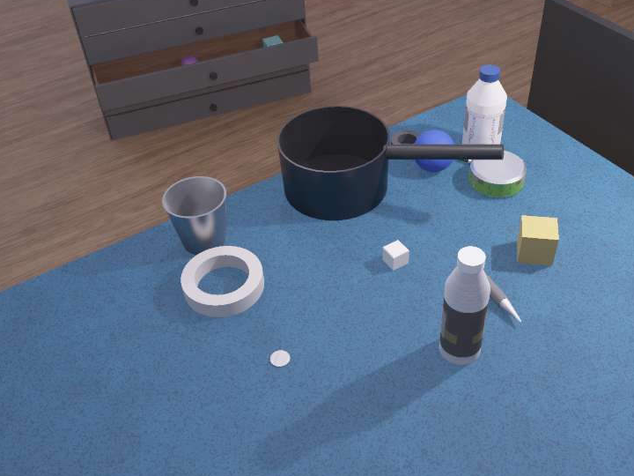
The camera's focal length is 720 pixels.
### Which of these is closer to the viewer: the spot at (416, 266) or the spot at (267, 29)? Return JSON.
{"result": "spot at (416, 266)"}

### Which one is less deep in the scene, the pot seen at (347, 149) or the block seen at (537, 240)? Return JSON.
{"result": "block"}

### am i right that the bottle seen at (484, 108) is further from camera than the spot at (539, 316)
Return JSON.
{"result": true}

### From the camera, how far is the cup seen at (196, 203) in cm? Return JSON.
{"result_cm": 106.9}

